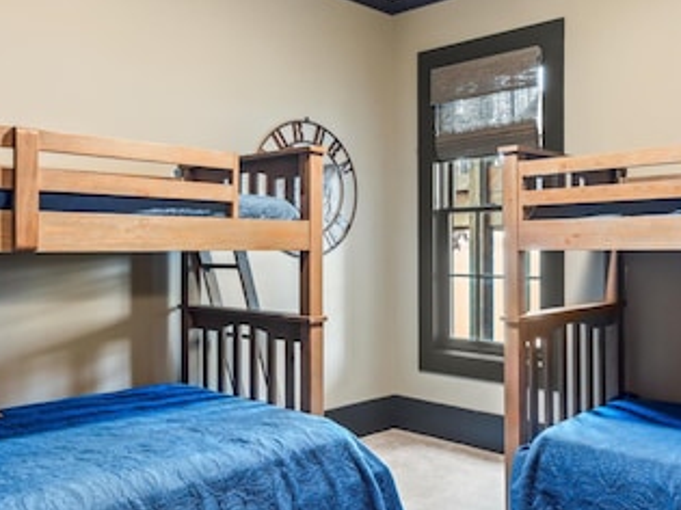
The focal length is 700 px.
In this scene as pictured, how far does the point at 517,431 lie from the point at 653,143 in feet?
5.38

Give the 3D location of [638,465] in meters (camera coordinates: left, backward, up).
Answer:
(-1.07, -2.44, -0.76)

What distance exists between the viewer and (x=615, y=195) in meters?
2.56

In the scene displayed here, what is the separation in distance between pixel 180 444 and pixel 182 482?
226 millimetres

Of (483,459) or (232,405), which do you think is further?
(483,459)

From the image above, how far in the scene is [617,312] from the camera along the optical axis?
3.44 metres

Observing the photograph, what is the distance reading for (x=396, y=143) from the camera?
4.64 metres

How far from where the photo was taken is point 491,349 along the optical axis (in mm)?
4205

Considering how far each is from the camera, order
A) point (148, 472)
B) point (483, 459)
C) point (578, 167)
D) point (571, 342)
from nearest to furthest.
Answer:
point (148, 472) < point (578, 167) < point (571, 342) < point (483, 459)

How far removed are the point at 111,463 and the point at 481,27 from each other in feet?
10.6

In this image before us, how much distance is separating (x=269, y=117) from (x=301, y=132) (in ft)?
0.76

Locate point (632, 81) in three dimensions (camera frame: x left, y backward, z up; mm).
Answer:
(-1507, -3502, 896)

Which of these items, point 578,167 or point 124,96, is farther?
point 124,96

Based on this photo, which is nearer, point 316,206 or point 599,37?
point 316,206

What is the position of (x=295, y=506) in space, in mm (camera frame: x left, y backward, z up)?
(147, -2382, -847)

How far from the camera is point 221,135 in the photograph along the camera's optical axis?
3.80 metres

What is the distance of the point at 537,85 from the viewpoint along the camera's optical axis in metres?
3.89

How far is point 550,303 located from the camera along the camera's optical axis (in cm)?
386

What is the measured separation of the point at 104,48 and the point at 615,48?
2545 mm

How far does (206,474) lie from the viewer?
220 cm

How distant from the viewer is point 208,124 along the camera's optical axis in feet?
12.3

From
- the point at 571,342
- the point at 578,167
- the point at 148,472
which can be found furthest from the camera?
the point at 571,342

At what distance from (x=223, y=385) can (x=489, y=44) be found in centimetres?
247
